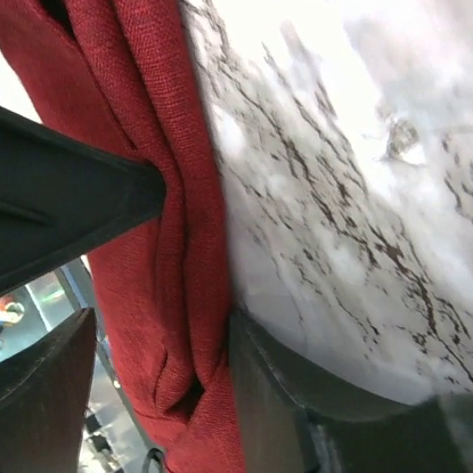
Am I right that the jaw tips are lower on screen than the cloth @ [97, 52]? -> Yes.
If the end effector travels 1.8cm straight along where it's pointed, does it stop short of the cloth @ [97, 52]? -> Yes.
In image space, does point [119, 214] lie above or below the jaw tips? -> Above.
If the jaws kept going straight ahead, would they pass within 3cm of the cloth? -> No.
